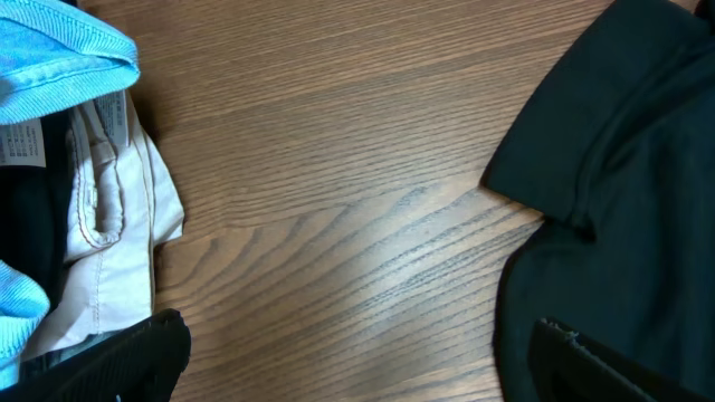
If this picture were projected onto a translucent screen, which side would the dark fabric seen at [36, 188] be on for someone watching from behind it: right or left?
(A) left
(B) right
(B)
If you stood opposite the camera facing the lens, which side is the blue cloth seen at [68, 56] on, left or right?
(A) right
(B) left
(A)
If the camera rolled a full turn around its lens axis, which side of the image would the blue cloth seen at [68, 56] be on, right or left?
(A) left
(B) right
(A)
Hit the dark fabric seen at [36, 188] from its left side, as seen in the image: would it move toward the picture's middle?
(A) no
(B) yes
(B)
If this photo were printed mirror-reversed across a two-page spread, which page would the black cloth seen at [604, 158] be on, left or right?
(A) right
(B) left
(B)
